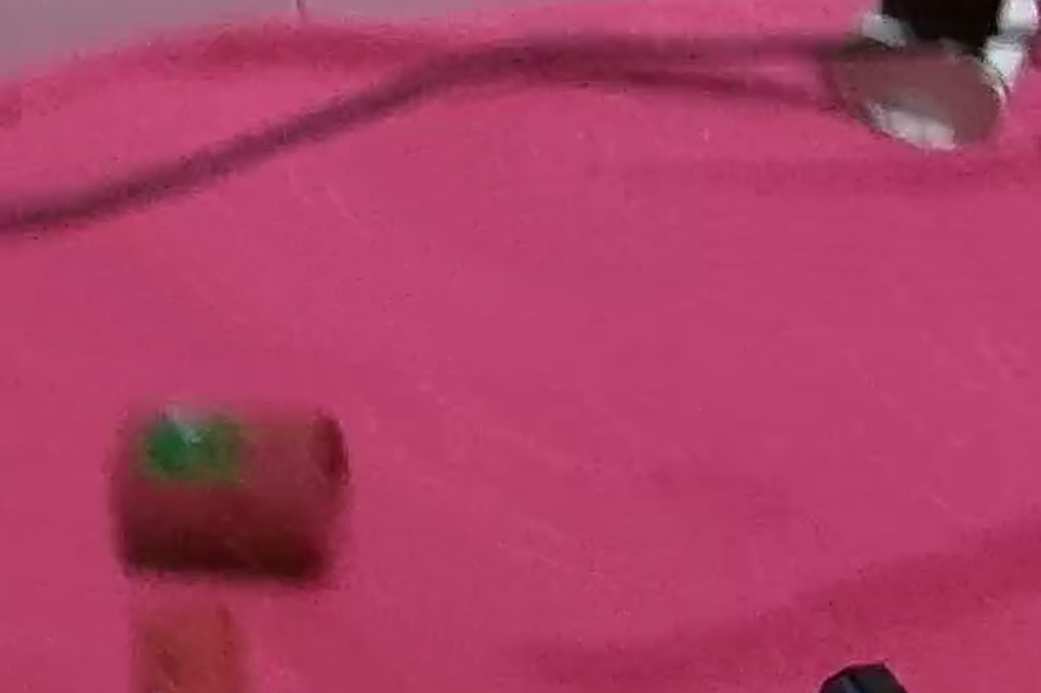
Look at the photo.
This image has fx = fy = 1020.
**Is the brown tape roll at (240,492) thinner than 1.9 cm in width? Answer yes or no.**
No

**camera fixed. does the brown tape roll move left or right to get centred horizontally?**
Right

